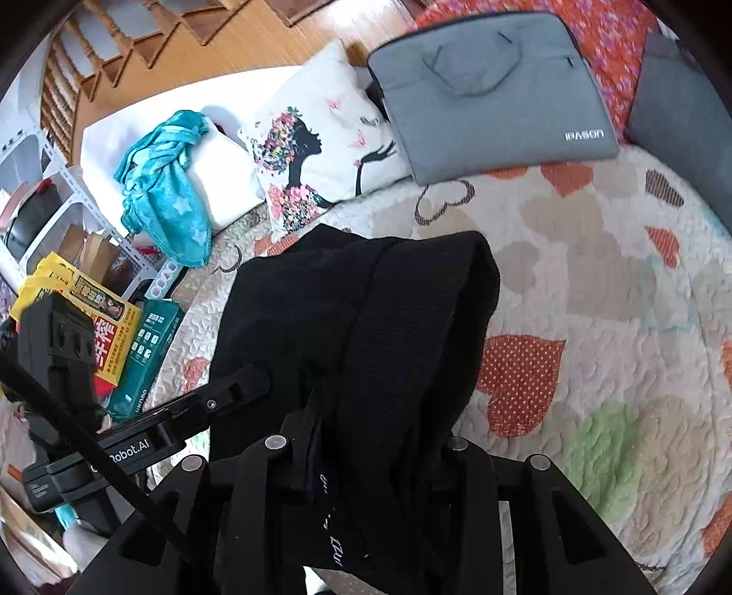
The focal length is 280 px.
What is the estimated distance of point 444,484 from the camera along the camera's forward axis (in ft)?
0.210

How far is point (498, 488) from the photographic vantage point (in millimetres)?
62

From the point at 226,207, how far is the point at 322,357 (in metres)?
0.752

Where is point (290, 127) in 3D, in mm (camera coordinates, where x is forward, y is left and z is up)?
(466, 144, 378)

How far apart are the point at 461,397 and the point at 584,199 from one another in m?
0.348

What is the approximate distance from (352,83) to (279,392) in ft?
1.792

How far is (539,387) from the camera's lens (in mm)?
192

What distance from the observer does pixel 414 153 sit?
1.366 feet

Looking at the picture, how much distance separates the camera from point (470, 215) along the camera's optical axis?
0.345 metres

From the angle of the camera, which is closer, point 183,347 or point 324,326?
point 324,326

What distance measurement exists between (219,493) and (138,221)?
822 mm

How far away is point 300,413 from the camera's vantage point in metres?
0.095

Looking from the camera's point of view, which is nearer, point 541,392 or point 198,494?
point 198,494

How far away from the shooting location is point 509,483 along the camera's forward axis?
0.061m

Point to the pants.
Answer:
(366,321)

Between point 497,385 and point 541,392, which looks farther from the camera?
point 497,385

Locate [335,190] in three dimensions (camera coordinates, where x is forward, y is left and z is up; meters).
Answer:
(0.507, 0.051, 0.241)

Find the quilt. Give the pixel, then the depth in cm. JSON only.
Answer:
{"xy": [595, 275], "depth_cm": 20.9}

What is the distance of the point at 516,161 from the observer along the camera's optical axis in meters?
0.342

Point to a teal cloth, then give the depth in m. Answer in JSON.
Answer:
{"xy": [169, 192], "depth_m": 0.565}
